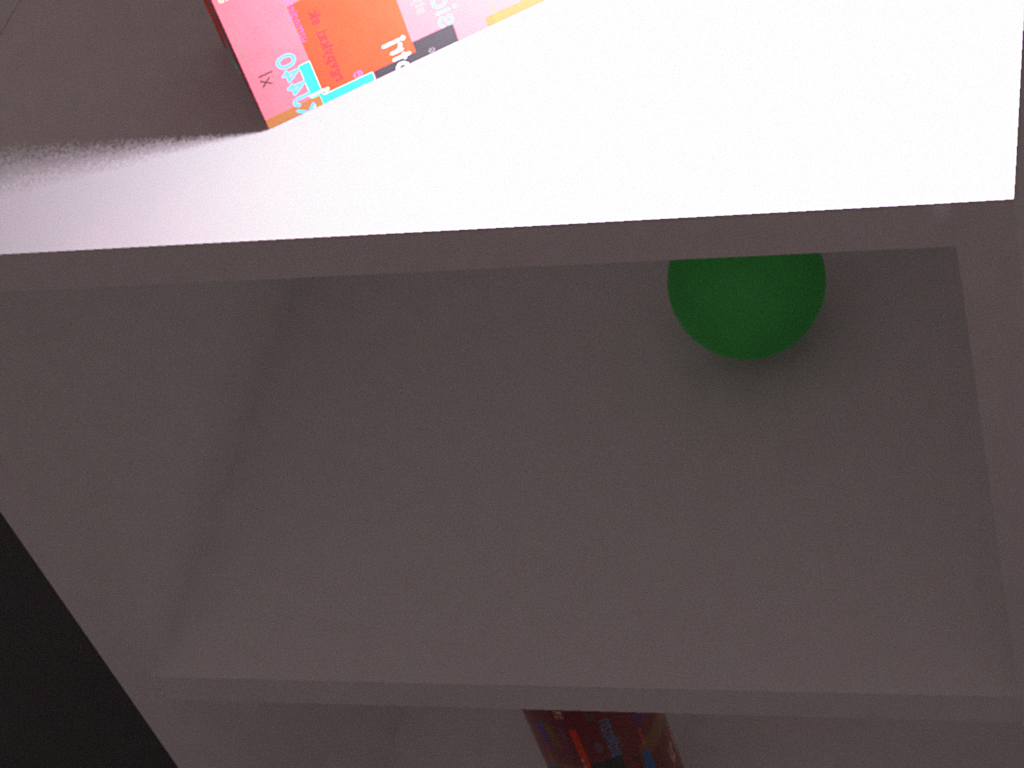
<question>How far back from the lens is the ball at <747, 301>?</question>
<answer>69.0 cm</answer>
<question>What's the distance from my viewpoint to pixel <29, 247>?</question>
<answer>54.3 cm</answer>
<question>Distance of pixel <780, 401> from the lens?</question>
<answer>71.2 cm</answer>
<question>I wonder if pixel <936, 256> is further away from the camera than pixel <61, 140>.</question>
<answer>yes</answer>
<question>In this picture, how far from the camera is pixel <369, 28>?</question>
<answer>54.2 cm</answer>
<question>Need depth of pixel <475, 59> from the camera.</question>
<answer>54.8 cm</answer>
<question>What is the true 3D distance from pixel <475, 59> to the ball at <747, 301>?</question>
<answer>17.9 cm</answer>
